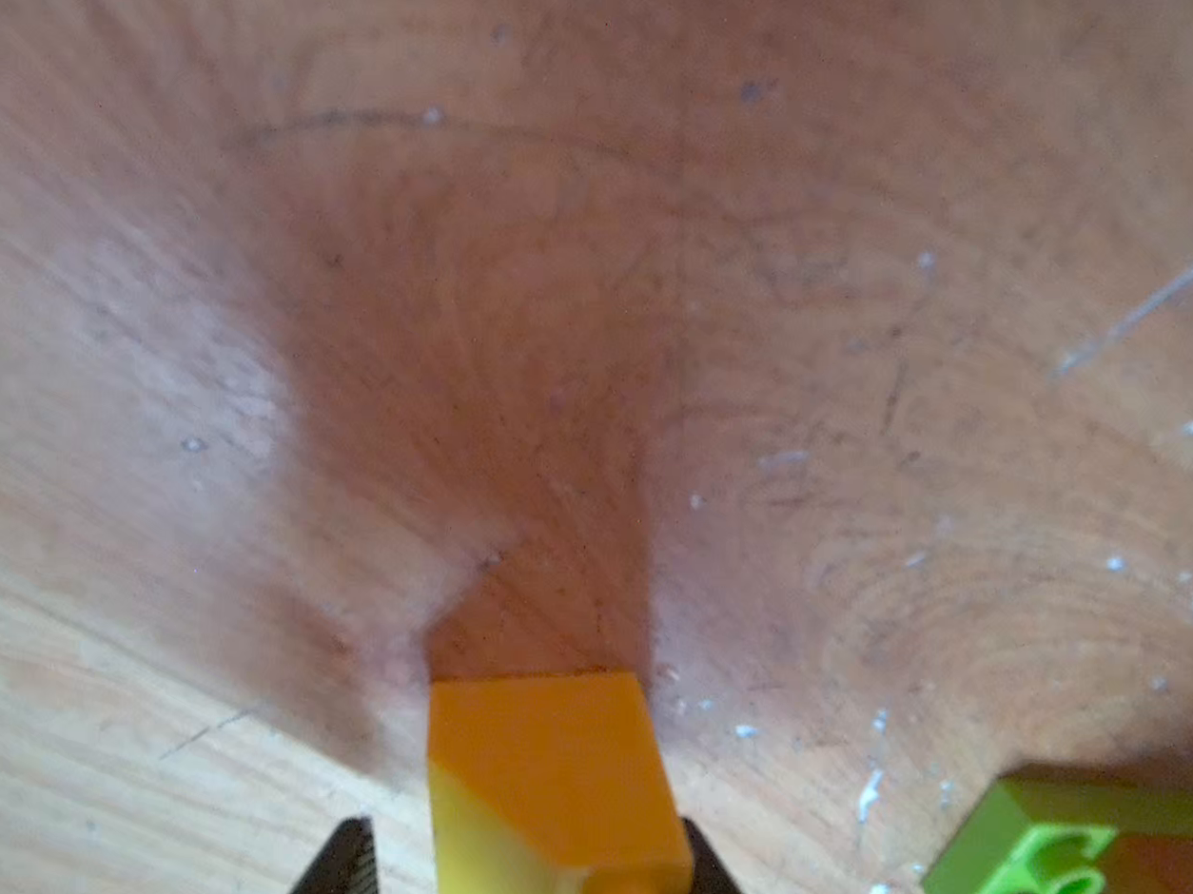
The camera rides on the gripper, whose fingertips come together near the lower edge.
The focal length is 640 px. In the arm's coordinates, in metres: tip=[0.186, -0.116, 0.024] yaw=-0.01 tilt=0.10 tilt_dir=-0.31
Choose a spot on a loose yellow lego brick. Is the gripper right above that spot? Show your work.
Loose yellow lego brick: at (547, 791)
Spot straight below the gripper: (507, 847)
Offset right in the picture ≈ 0.004 m
Offset up in the picture ≈ 0.019 m
Picture right, in the arm's axes = (cos(yaw), sin(yaw)) = (cos(-0.01), sin(-0.01)) = (1.000, -0.010)
Picture up, in the arm's axes = (-sin(yaw), cos(yaw)) = (0.010, 1.000)
Move = offset right * picture right + offset up * picture up = 0.004 * (1.000, -0.010) + 0.019 * (0.010, 1.000) = (0.004, 0.019) m
Target = tip + move = (0.186, -0.116) + (0.004, 0.019) = (0.190, -0.097) m
Distance to move = sqrt(0.004^2 + 0.019^2) = 0.019 m
Lined up (within 0.02 m)? 0.019 < 0.02, so yes
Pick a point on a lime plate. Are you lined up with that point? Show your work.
Lime plate: at (995, 859)
Spot straight below the gripper: (507, 847)
Offset right in the picture ≈ 0.088 m
Offset up in the picture ≈ -0.021 m
Picture right, in the arm's axes = (cos(yaw), sin(yaw)) = (cos(-0.01), sin(-0.01)) = (1.000, -0.010)
Picture up, in the arm's axes = (-sin(yaw), cos(yaw)) = (0.010, 1.000)
Move = offset right * picture right + offset up * picture up = 0.088 * (1.000, -0.010) + (-0.021) * (0.010, 1.000) = (0.088, -0.022) m
Target = tip + move = (0.186, -0.116) + (0.088, -0.022) = (0.274, -0.138) m
Distance to move = sqrt(0.088^2 + (-0.022)^2) = 0.091 m
Lined up (within 0.02 m)? 0.091 >= 0.02, so no
